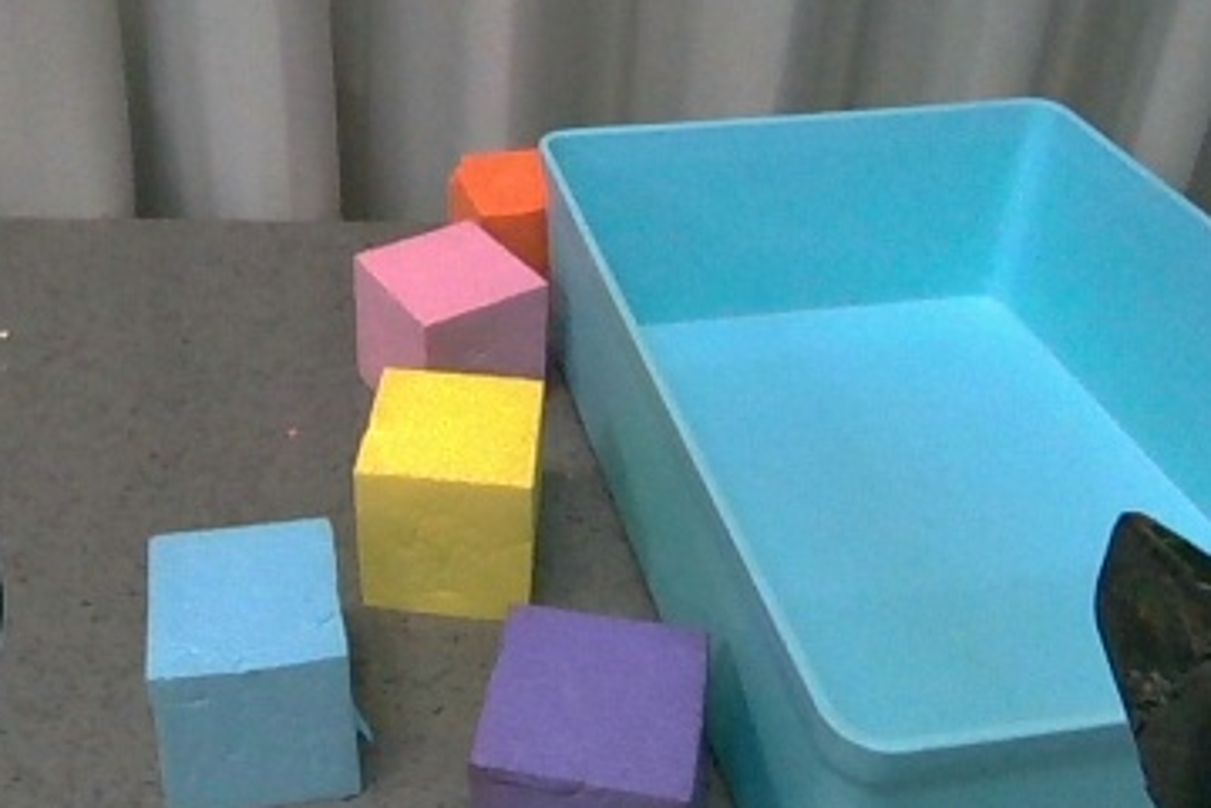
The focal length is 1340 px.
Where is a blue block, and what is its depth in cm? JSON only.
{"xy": [250, 661], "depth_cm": 37.4}
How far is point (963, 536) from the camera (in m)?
0.499
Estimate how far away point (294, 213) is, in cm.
72.1
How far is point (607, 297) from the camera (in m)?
0.468
